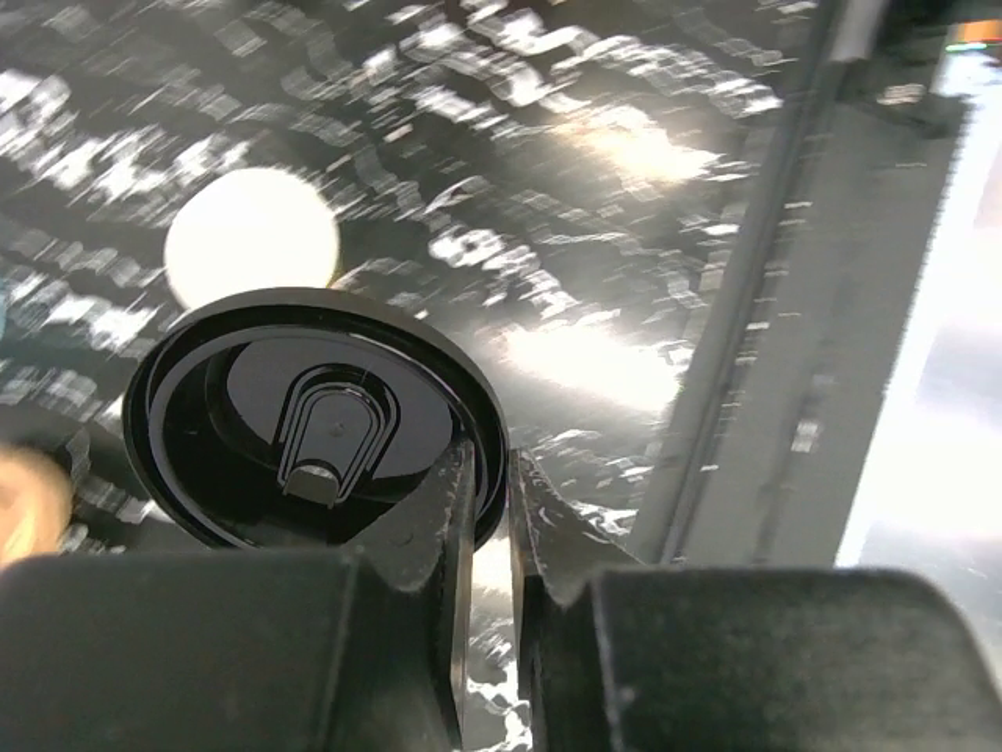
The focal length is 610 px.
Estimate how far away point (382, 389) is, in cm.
14.4
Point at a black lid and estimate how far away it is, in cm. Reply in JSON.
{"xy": [290, 411], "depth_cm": 14.9}
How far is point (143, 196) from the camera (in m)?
0.431
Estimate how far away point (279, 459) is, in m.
0.159
